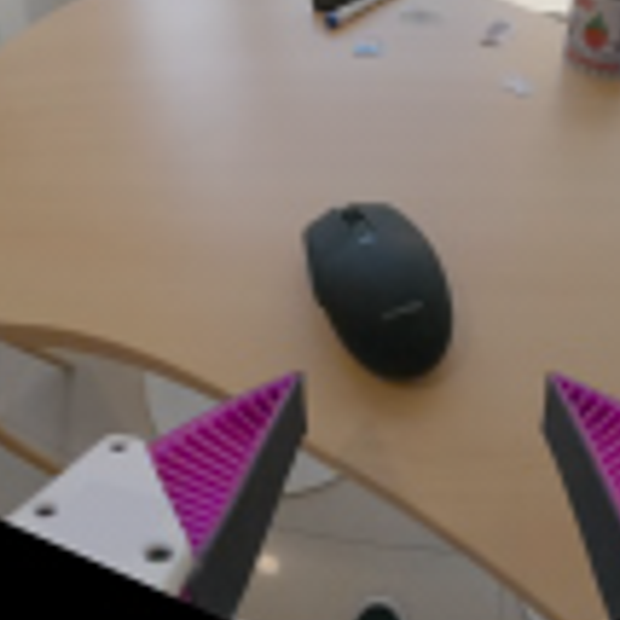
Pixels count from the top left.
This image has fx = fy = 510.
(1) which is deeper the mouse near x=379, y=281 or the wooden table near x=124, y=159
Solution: the wooden table
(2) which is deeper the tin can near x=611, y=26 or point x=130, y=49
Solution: point x=130, y=49
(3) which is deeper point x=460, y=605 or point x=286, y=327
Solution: point x=460, y=605
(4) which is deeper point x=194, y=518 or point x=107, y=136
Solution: point x=107, y=136
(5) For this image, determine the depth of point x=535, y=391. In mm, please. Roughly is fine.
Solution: 224 millimetres
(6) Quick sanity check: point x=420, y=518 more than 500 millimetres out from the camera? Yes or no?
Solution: no
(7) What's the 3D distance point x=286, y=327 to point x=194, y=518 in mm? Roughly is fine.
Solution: 178 millimetres
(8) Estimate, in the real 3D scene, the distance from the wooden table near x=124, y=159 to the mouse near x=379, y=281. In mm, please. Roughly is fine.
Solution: 263 millimetres
